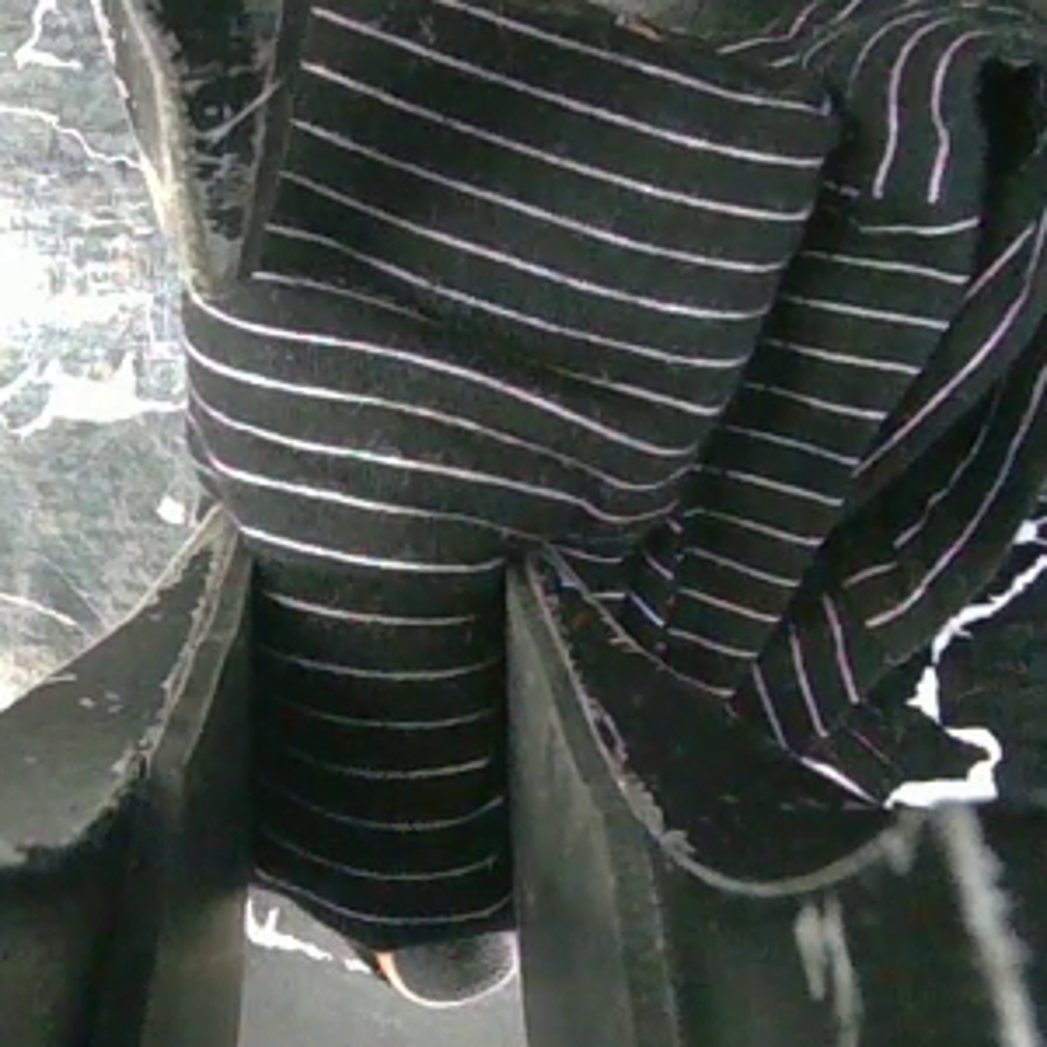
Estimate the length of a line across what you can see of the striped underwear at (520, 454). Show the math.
Physical span ≈ 8.8 cm
Edges: (189, 421), (1032, 506)
Span in pixels = √((1032 − 189)² + (506 − 421)²) = 847 px
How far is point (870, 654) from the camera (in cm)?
14.9
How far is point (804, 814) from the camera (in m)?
0.07
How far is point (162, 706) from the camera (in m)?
0.09
